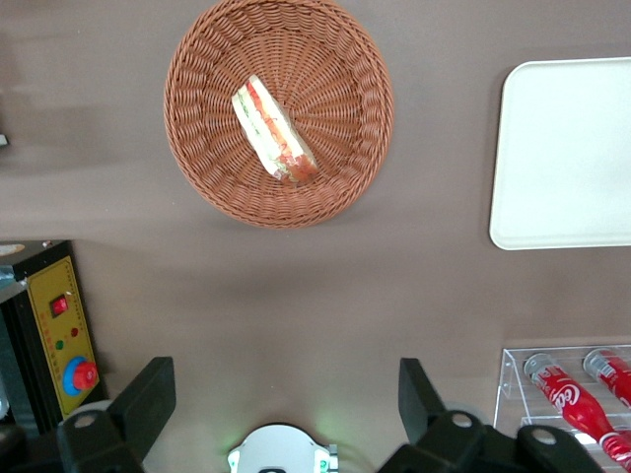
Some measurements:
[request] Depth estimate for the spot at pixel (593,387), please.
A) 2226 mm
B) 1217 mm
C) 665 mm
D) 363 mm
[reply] C) 665 mm
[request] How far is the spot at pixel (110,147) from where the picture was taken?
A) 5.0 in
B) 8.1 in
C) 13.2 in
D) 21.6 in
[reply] D) 21.6 in
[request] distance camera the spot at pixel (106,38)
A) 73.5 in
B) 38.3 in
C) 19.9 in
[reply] C) 19.9 in
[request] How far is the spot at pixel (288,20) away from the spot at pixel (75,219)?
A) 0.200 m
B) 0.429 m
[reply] B) 0.429 m
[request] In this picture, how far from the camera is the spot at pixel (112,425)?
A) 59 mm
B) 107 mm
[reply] B) 107 mm
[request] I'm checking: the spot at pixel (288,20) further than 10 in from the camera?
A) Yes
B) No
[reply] A) Yes
